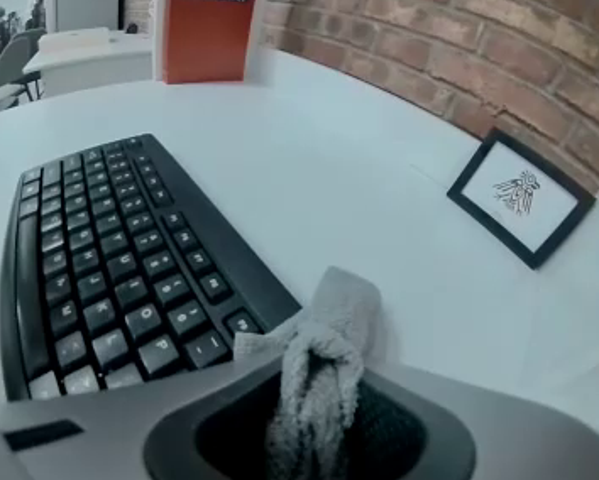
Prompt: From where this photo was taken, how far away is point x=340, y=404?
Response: 85 millimetres or so.

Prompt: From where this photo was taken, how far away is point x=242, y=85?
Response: 490 millimetres or so.

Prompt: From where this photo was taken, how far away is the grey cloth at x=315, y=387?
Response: 90 millimetres or so.

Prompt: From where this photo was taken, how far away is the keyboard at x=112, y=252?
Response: 136 millimetres or so.

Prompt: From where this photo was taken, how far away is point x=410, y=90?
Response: 388 millimetres or so.

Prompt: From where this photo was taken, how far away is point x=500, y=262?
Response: 240 millimetres or so.

